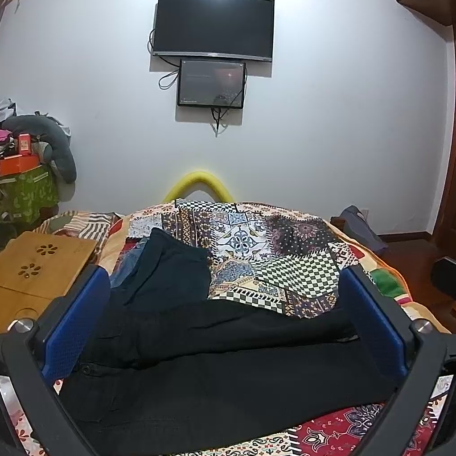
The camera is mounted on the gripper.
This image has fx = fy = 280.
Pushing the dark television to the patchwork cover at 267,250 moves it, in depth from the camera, closer
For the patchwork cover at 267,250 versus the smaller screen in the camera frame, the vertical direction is down.
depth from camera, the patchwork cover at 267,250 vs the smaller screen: closer
